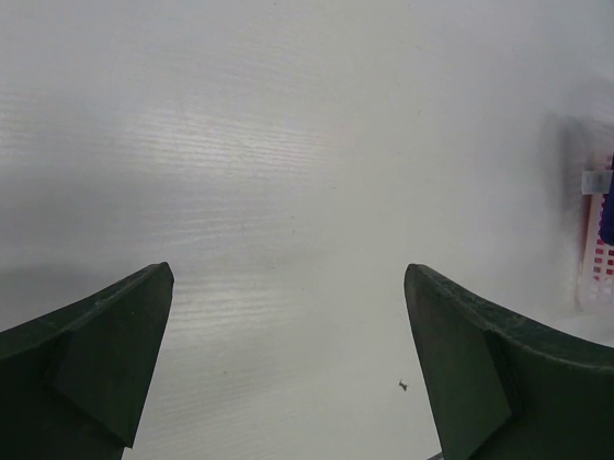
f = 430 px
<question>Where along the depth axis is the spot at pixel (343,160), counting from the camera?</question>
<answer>25.9 centimeters</answer>
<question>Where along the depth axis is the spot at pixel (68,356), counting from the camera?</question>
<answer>8.4 centimeters</answer>
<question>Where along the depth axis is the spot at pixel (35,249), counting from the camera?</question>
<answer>16.7 centimeters</answer>
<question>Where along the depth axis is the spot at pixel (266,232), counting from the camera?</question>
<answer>23.1 centimeters</answer>
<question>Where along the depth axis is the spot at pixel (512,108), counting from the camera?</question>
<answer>37.3 centimeters</answer>
